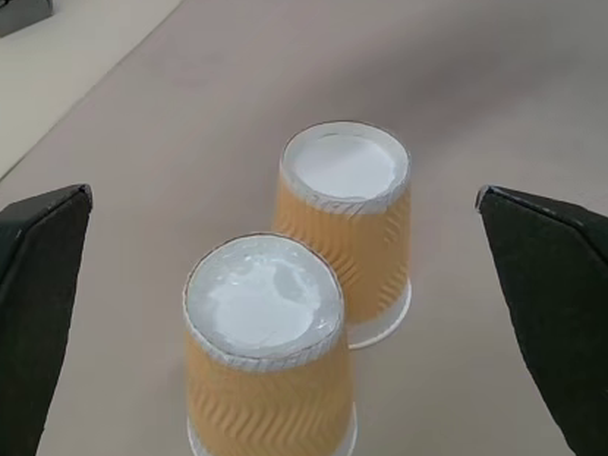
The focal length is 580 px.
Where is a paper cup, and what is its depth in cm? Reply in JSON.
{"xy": [270, 383], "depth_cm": 17.1}
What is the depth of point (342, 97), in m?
0.406
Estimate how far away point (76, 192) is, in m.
0.096
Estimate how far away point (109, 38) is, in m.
0.503
